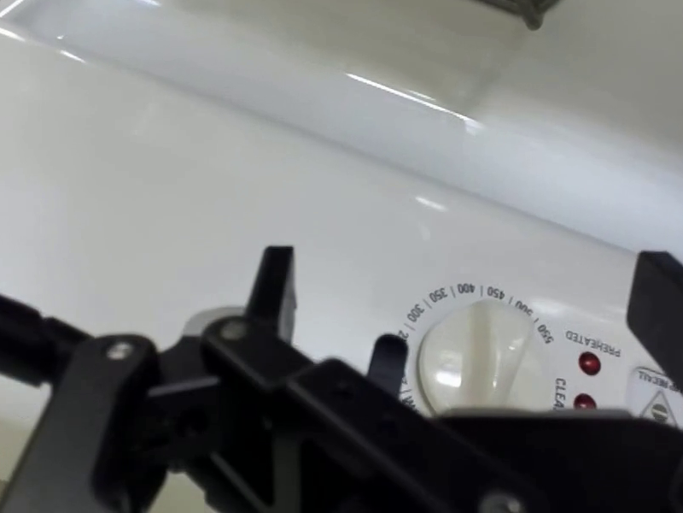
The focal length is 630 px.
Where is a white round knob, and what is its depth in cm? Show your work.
Position in the image: (479, 373)
Opposite edges: (418, 358), (532, 353)
Size in pixels = sqrt((532 - 418)^2 + (358 - 353)^2) = 114 px
Real size ≈ 4.5 cm
Depth = focal length * real size / size in pixels = 630 * 4.5 / 114 = 24.9 cm
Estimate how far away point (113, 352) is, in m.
0.105
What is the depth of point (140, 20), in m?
0.391
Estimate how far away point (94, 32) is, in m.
0.381
